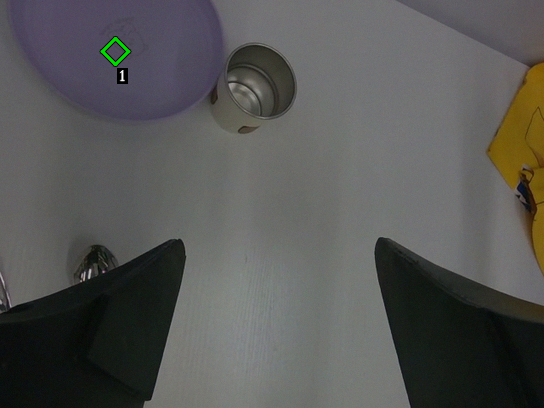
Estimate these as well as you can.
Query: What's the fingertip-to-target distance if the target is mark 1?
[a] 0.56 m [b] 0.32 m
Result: b
